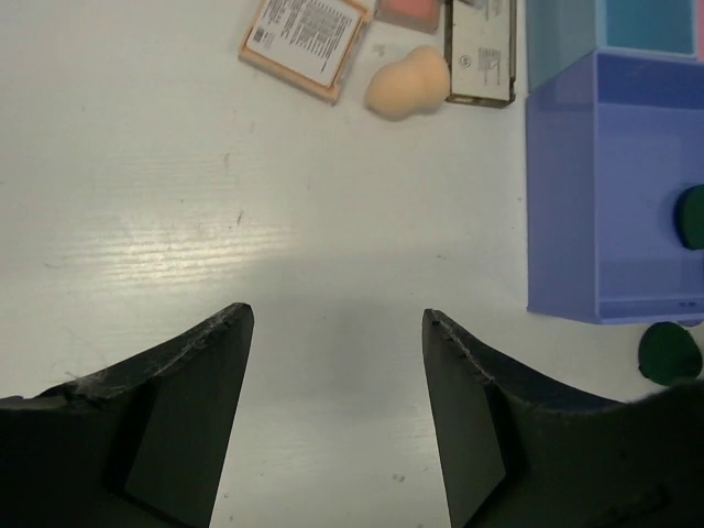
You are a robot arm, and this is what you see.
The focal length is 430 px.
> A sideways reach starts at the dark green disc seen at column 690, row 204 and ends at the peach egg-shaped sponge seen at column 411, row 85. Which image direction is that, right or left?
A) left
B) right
A
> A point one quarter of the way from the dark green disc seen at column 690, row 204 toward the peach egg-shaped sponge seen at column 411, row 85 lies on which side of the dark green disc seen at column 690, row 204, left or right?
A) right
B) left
B
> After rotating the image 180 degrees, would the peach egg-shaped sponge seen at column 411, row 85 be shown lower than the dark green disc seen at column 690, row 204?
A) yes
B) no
A
